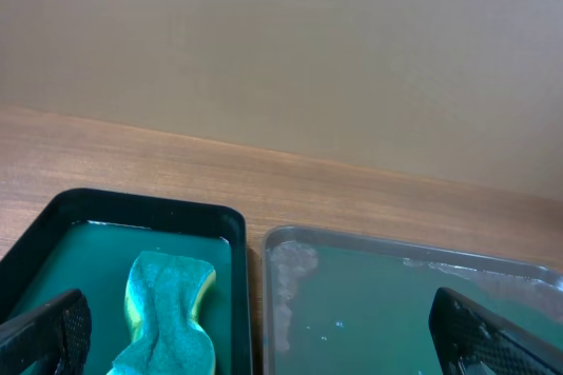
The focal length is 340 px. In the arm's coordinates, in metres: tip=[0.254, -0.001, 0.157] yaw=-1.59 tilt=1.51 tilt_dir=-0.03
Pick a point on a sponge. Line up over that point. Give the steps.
Sponge: at (170, 349)
Spot straight below the gripper: below the image
Error right in the image: about -0.032 m
Error up in the image: about 0.076 m
Image right, in the arm's axes = (cos(yaw), sin(yaw)) = (cos(-1.59), sin(-1.59)) = (-0.019, -1.000)
Image up, in the arm's axes = (-sin(yaw), cos(yaw)) = (1.000, -0.019)
Move = error right * image right + error up * image up = -0.032 * (-0.019, -1.000) + 0.076 * (1.000, -0.019) = (0.077, 0.031) m
New position = tip + move = (0.254, -0.001) + (0.077, 0.031) = (0.331, 0.030) m
Distance to move = sqrt(0.077^2 + 0.031^2) = 0.083 m
Lined up before the move (within 0.02 m)? 0.083 >= 0.02, so no
